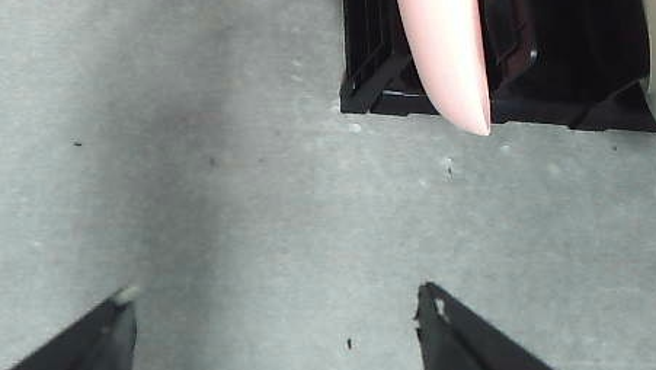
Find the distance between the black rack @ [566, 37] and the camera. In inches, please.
Measured from the camera, the black rack @ [566, 37] is 17.1 inches away.
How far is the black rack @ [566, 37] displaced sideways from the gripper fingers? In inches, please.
The lateral shift required before the jaws line up with the black rack @ [566, 37] is 7.4 inches to the right.
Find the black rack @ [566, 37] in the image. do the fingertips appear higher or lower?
The fingertips are lower in the image.
